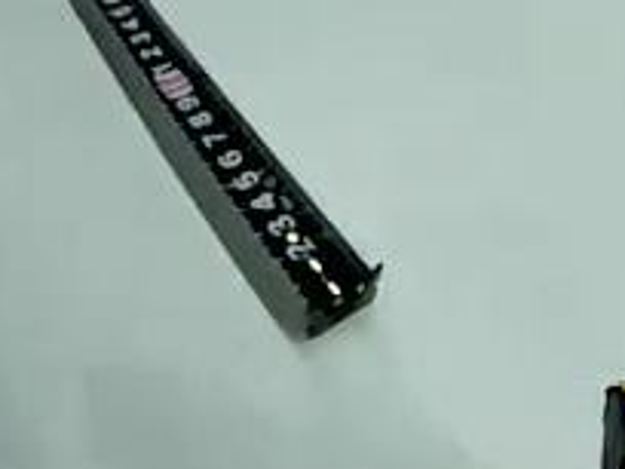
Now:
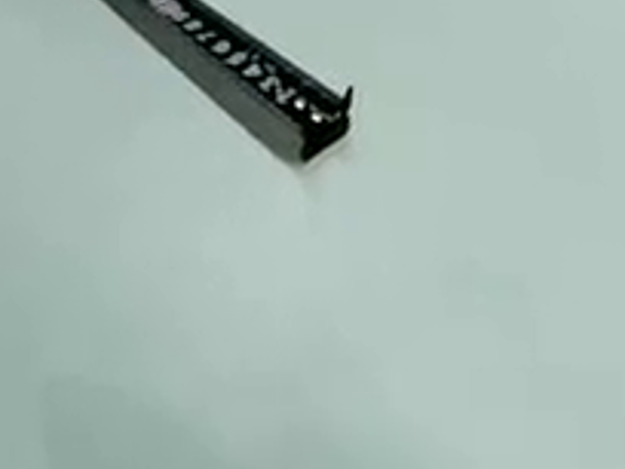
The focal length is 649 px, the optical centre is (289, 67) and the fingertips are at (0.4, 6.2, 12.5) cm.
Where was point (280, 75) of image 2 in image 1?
[297, 214]
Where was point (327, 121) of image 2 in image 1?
[346, 293]
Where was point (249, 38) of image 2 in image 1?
[267, 153]
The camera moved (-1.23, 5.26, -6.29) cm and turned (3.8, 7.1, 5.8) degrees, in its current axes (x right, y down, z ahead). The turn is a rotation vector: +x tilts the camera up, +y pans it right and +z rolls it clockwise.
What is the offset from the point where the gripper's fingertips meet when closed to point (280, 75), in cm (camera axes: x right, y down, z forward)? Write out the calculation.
Same point in image 1: (297, 214)
Lens distortion: small
Without the rotation = (297, 214) rotated by (-3.8, -7.1, -5.8) degrees = (233, 263)
Shift in y = 263 − 75 = 188 px
Pixels from centre = 263 − 67 = 196 px
Depth = (focal length × move down − pixels from centre × move ahead) / shift = (649 × 5.26 − 196 × (-6.29)) / 188 = (3413.74 − (-1232.84)) / 188 = 4646.58 / 188 = 24.7 cm
Right of the camera = (x − centre x) × depth / focal length = (280 − 289) × 24.7 / 649 = -0.3 cm
Down from the camera = (y − centre y) × depth / focal length = (75 − 67) × 24.7 / 649 = 0.3 cm
From the fingertips = (right, down, depth) − fingertips = (-0.3, 0.3, 24.7) − (0.4, 6.2, 12.5) = (-0.7, -5.9, 12.2) cm
Between the fingers? no
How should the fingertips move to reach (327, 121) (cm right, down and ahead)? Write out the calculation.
Same point in image 1: (346, 293)
Lens distortion: small
Without the rotation = (346, 293) rotated by (-3.8, -7.1, -5.8) degrees = (291, 338)
Shift in y = 338 − 121 = 217 px
Pixels from centre = 338 − 67 = 271 px
Depth = (focal length × move down − pixels from centre × move ahead) / shift = (649 × 5.26 − 271 × (-6.29)) / 217 = (3413.74 − (-1704.59)) / 217 = 5118.33 / 217 = 23.6 cm
Right of the camera = (x − centre x) × depth / focal length = (327 − 289) × 23.6 / 649 = 1.4 cm
Down from the camera = (y − centre y) × depth / focal length = (121 − 67) × 23.6 / 649 = 2.0 cm
From the fingertips = (right, down, depth) − fingertips = (1.4, 2.0, 23.6) − (0.4, 6.2, 12.5) = (1.0, -4.2, 11.1) cm
Between the fingers? no
